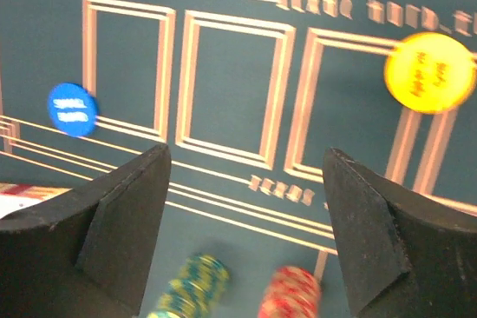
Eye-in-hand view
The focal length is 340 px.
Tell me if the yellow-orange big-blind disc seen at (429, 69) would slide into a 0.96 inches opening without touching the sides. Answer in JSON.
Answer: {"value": false}
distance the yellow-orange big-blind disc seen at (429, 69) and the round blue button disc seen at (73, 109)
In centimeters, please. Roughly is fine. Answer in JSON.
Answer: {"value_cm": 28}
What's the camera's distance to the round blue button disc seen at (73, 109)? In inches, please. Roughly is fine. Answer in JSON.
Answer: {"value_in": 12}
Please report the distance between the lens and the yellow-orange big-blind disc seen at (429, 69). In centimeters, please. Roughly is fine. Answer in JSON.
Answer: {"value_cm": 21}
